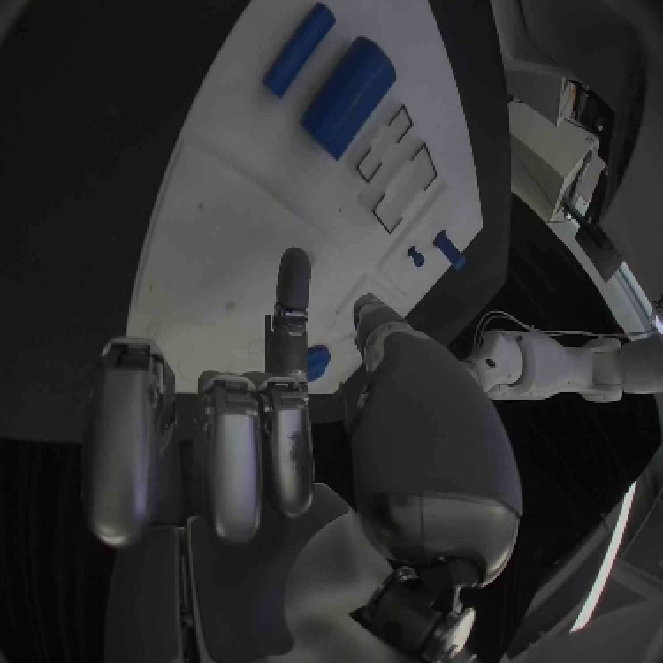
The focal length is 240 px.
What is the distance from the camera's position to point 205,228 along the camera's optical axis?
0.142 m

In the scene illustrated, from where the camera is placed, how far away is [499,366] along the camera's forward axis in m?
0.410

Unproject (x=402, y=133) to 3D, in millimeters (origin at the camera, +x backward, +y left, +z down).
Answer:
(-168, -60, -130)

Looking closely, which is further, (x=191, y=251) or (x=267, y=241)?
(x=267, y=241)

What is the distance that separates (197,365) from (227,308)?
8.3 cm

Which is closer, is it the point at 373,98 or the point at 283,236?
the point at 373,98

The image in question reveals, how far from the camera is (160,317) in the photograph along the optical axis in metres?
0.173

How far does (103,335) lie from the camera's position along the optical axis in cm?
14.9

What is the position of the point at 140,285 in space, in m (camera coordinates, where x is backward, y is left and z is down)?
(-0.135, 0.136, -0.029)

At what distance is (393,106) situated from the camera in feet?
0.516

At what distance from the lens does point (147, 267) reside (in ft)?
0.429

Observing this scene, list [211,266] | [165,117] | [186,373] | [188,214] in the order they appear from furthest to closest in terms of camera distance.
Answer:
[186,373], [211,266], [188,214], [165,117]

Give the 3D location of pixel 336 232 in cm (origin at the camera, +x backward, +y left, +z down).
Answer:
(-21.9, -0.6, -7.5)

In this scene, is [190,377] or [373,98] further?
[190,377]

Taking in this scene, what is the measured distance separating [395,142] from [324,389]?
1.162ft

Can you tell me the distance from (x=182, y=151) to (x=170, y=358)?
16.7 centimetres

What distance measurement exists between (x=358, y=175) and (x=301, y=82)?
8.2 centimetres

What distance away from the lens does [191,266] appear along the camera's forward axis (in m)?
0.152

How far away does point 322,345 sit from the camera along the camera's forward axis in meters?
0.335

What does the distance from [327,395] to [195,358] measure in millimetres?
311

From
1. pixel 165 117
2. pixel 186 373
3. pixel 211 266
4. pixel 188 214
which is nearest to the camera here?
pixel 165 117

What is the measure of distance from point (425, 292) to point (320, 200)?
10.31 inches

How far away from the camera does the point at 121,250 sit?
0.124m
